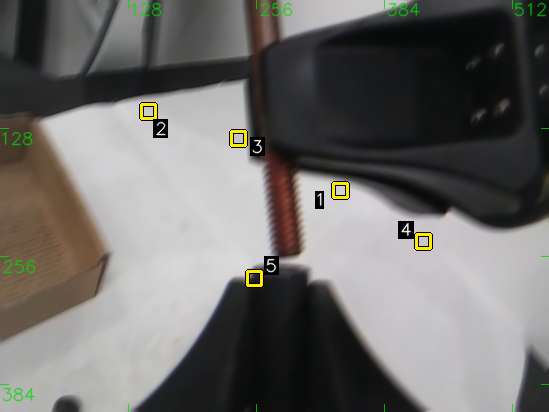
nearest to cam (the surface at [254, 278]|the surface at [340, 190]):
the surface at [254, 278]
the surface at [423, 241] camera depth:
56.5 cm
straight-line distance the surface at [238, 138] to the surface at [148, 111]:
11.6 cm
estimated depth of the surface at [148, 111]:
51.8 cm
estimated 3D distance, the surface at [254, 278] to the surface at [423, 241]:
50.0 cm
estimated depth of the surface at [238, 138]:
55.8 cm
